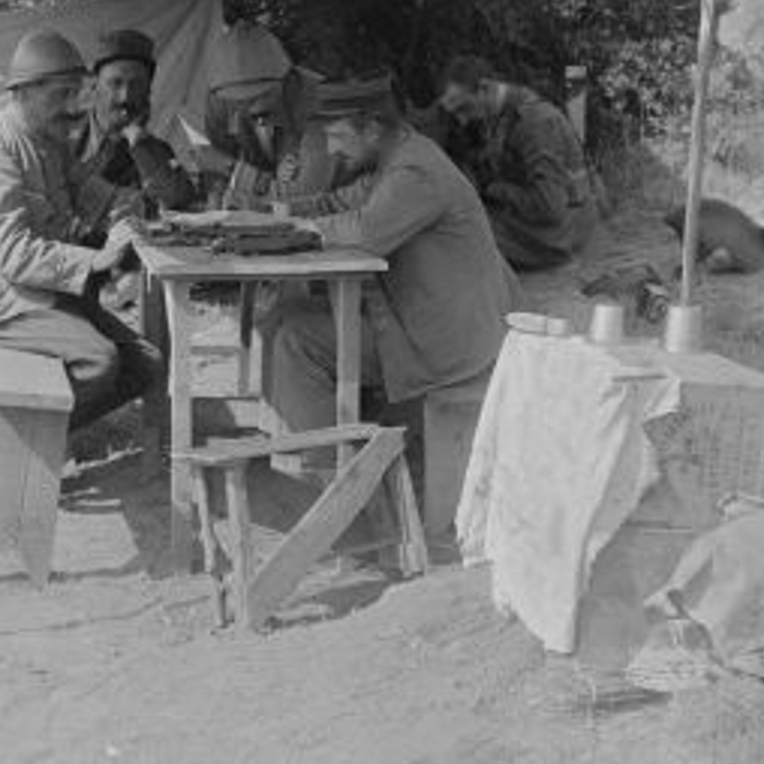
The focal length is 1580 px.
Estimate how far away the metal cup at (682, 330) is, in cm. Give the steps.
Opposite edges: (682, 302), (682, 353)
Physical size: about 14.2 cm
Size in the image = 353 - 302 = 51 px
Distance from the camera = focal length * physical size / size in the image = 1580 * 14.2 / 51 = 439.9 cm
